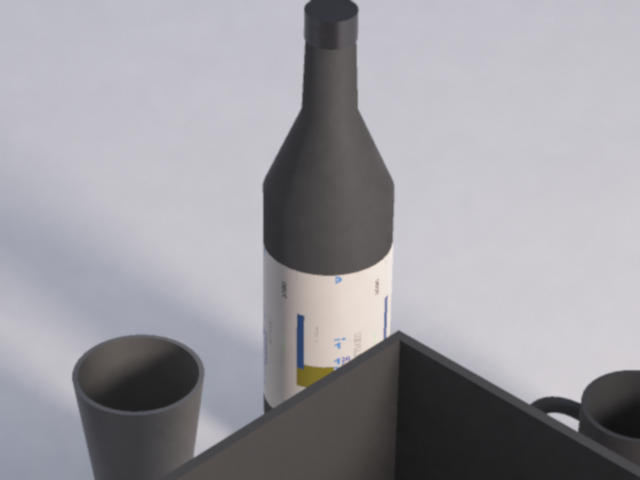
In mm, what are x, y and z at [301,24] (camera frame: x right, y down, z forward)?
(-15, -177, 1819)

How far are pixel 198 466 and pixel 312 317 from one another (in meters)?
0.277

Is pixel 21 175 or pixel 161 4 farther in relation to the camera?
pixel 161 4

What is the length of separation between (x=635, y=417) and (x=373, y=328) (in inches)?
6.56

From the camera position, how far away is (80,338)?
145.7cm

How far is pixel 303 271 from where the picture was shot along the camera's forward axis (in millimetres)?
1260

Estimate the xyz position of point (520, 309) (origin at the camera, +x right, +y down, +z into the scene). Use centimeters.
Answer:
(13.5, 4.7, 148.9)

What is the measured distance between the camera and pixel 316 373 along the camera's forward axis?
4.258 feet

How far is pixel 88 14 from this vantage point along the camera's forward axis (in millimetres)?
1829

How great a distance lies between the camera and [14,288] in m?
1.503

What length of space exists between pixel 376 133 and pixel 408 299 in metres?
0.217

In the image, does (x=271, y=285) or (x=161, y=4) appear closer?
(x=271, y=285)

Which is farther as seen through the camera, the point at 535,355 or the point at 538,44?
the point at 538,44

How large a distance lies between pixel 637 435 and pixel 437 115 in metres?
0.446

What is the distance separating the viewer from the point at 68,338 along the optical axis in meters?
1.457

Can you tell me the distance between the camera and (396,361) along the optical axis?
3.598 feet

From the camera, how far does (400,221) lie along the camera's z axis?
157.7 cm
